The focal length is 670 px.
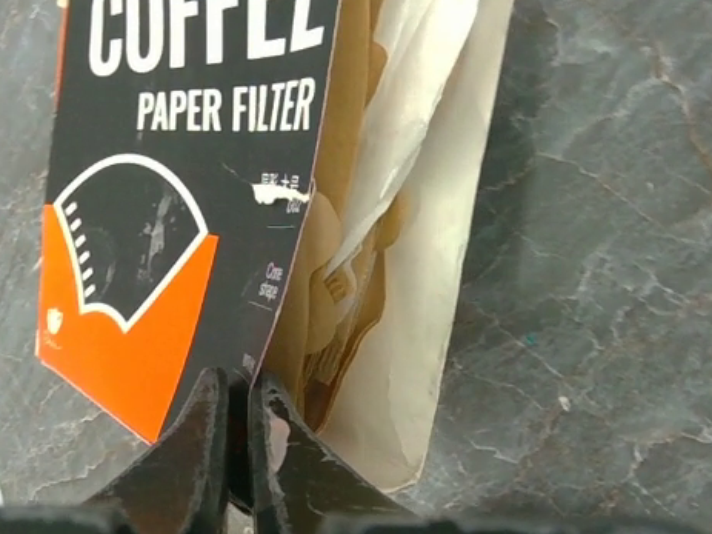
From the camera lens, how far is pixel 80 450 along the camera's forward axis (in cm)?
28.7

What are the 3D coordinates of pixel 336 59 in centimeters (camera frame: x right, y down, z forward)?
(-0.5, -4.1, 13.6)

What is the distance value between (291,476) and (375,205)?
2.71 inches

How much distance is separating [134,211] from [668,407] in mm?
140

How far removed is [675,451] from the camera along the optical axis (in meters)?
0.171

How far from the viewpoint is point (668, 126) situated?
0.567 feet

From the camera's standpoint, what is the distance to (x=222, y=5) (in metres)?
0.146

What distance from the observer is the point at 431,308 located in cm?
15.4

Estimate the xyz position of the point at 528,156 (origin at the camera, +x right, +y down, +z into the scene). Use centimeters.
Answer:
(4.5, -2.9, 18.9)

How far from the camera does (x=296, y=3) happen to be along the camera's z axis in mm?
134

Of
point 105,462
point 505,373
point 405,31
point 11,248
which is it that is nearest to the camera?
point 405,31

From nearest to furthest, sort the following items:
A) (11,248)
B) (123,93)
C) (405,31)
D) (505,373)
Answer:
(405,31)
(123,93)
(505,373)
(11,248)

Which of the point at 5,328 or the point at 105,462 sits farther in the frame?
the point at 5,328

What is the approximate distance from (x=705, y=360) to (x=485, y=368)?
0.052 m

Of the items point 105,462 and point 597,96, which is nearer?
point 597,96

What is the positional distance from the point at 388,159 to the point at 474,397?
0.086 metres

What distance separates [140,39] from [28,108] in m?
0.176

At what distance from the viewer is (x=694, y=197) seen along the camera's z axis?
17.0cm

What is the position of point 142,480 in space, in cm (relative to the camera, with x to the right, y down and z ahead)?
(-2.8, 2.8, 8.2)

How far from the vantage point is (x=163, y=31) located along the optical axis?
0.160m

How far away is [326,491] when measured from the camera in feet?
0.267

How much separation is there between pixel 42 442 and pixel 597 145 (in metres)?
0.271

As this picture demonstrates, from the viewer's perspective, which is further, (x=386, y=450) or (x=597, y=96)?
(x=597, y=96)
